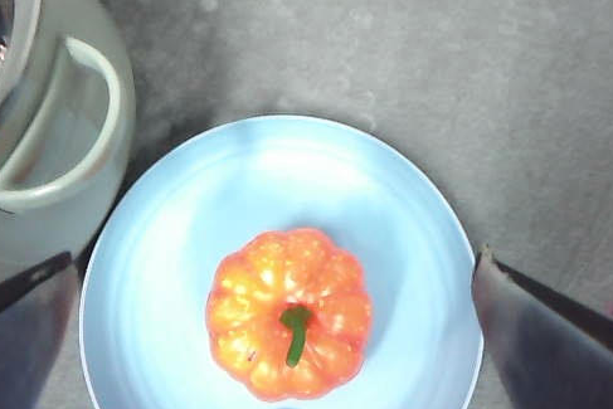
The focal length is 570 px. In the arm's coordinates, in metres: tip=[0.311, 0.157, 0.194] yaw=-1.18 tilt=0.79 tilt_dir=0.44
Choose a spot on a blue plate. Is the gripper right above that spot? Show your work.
Blue plate: at (254, 175)
Going straight down, the gripper lands at: (288, 333)
Gap right in the picture ≈ -0.021 m
Gap up in the picture ≈ 0.093 m
Picture right, in the arm's axes = (cos(yaw), sin(yaw)) = (cos(-1.18), sin(-1.18)) = (0.381, -0.925)
Picture up, in the arm's axes = (-sin(yaw), cos(yaw)) = (0.925, 0.381)
Move = gap right × picture right + gap up × picture up = -0.021 × (0.381, -0.925) + 0.093 × (0.925, 0.381) = (0.078, 0.055) m
Goal = tip + move = (0.311, 0.157) + (0.078, 0.055) = (0.389, 0.212) m
Distance to move = √(0.078² + 0.055²) = 0.095 m
Lined up (within 0.02 m)? 0.095 ≥ 0.02, so no
